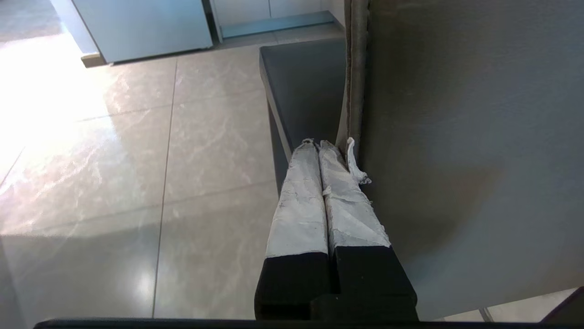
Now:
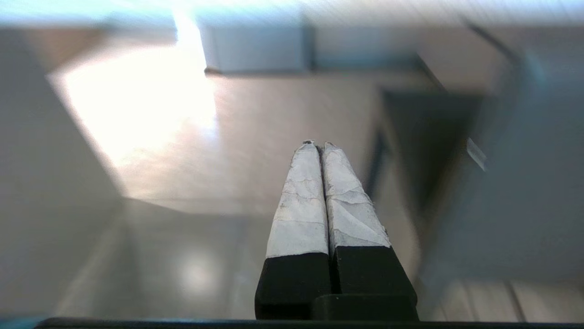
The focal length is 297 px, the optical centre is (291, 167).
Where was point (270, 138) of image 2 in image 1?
[179, 126]
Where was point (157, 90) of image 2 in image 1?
[30, 94]
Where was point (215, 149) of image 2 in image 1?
[113, 152]
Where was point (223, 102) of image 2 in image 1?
[117, 94]
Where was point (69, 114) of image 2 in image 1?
out of view
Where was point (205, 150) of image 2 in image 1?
[101, 156]
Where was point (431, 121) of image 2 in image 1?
[320, 73]
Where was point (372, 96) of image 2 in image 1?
hidden
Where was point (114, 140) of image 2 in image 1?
out of view
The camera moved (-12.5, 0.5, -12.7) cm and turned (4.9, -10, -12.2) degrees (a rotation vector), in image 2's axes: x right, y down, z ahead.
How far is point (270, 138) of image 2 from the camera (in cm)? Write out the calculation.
Match in image 1: (179, 126)
Lens distortion: small
Corrected for the turn = (179, 126) rotated by (-4.9, 10, 12.2) degrees = (243, 137)
Disparity in x = 243 − 270 = -27 px
Pixels from centre = 243 − 291 = -48 px
Depth = (focal length × move right − pixels from centre × move ahead) / disparity = (297 × (-12.5) − (-48) × (-12.7)) / (-27) = (-3712.5 − 609.6) / (-27) = -4322.1 / (-27) = 160.1 cm
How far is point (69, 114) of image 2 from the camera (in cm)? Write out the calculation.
Match in image 1: out of view, so can't triangulate
Estimated depth ≈ 93.4 cm
